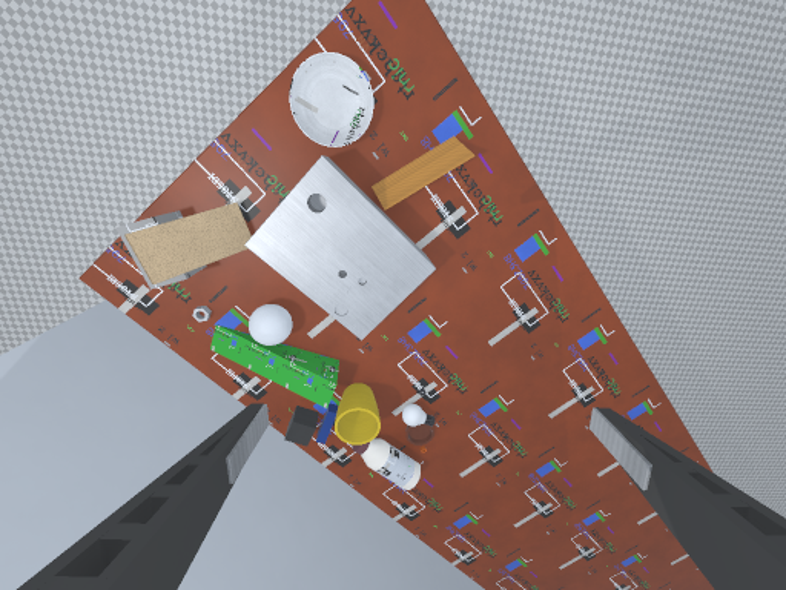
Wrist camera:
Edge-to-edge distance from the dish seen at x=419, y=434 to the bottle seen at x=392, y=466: 0.022 meters
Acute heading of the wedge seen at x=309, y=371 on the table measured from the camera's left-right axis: 22 deg
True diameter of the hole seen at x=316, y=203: 0.021 meters
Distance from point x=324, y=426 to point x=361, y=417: 0.062 meters
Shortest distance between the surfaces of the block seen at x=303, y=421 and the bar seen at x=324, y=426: 0.010 meters
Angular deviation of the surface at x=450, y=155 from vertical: 29 deg
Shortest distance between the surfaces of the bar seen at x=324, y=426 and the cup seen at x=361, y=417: 0.009 meters
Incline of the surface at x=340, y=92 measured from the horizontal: 1 deg
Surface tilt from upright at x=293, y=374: 72 deg
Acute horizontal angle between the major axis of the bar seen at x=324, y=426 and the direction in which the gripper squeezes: 68 deg
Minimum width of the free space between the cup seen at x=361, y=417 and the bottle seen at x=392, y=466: 0.033 meters
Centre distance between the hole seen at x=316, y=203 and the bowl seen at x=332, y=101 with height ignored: 0.108 meters
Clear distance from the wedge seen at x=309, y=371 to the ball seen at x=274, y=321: 0.012 meters
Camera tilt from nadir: 21 deg
